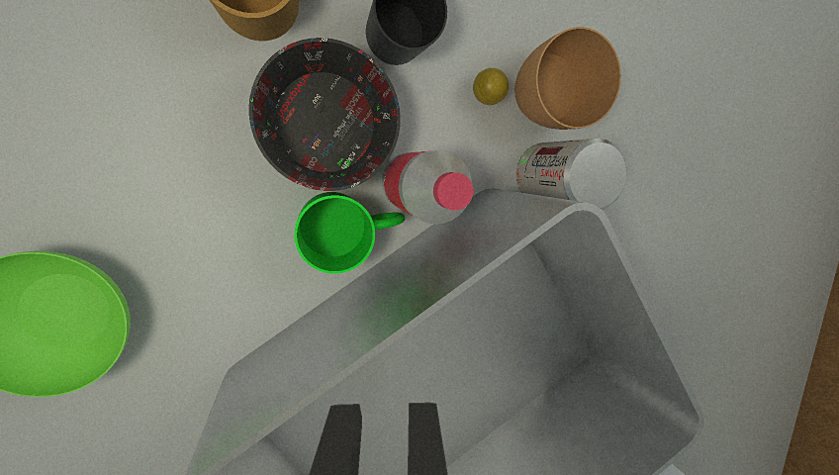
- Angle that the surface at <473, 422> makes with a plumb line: 90 degrees
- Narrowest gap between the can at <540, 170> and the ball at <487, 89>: 69 millimeters
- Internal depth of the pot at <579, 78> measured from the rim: 65 millimeters
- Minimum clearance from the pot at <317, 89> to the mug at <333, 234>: 5 millimeters
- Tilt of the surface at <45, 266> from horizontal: 37 degrees
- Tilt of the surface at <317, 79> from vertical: 90 degrees
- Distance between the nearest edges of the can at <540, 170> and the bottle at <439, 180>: 100 millimeters
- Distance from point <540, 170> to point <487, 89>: 106 millimeters
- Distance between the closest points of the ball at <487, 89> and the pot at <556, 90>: 11 millimeters
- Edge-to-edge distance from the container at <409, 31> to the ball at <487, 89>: 66 millimeters
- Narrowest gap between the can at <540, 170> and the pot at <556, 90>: 12 millimeters
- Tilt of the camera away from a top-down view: 18 degrees
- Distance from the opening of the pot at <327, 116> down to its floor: 69 millimeters
